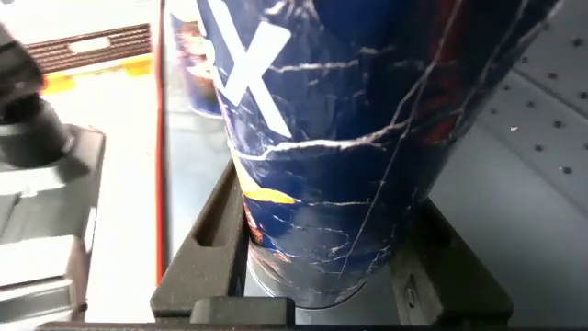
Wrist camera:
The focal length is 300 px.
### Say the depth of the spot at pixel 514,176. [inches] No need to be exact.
9 inches

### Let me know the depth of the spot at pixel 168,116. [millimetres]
308 millimetres

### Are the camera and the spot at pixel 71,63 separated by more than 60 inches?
nope

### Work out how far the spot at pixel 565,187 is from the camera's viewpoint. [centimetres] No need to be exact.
22 centimetres

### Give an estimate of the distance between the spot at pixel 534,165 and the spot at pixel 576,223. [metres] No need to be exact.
0.05 metres

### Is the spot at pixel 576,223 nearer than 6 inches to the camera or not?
nope

